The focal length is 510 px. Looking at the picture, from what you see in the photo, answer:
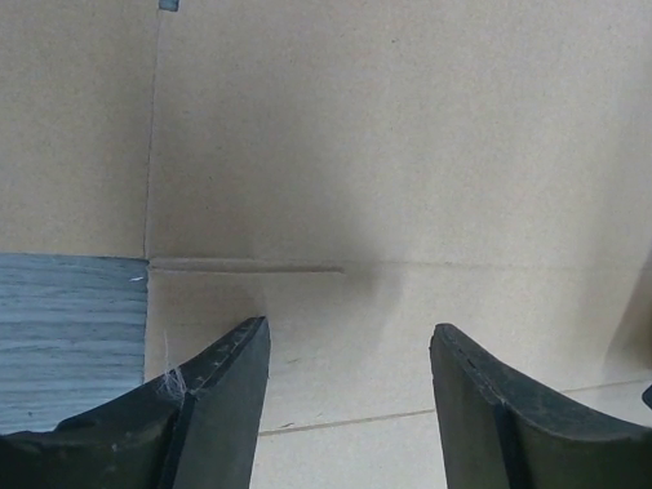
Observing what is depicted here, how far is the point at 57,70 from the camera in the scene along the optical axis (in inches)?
4.43

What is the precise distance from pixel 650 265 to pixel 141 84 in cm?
22.0

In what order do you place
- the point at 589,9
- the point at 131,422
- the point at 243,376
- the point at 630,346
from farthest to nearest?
the point at 630,346, the point at 589,9, the point at 243,376, the point at 131,422

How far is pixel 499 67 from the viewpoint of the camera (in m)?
0.156

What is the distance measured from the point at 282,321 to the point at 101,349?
50 millimetres

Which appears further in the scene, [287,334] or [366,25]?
[287,334]

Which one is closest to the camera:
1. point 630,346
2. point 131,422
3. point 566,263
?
point 131,422

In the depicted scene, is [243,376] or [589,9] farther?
[589,9]

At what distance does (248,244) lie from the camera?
0.142 metres

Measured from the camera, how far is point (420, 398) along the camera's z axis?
0.189 meters

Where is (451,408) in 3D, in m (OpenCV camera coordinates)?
(0.029, 0.037, 0.112)

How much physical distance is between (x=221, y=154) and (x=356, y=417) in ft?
0.345

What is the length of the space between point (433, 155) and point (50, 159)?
0.340 ft

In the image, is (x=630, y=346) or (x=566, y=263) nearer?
(x=566, y=263)

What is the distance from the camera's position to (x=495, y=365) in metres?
0.102

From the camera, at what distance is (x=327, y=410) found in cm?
17.3

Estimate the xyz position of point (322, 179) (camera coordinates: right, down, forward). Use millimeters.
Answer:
(-1, -18, 145)

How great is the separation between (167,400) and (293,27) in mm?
93

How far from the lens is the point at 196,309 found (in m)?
0.143

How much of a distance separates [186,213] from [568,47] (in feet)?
0.435

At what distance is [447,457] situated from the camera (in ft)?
0.384

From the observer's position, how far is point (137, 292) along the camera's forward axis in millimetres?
135

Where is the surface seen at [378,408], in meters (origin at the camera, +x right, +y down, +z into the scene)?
(0.020, 0.060, 0.182)
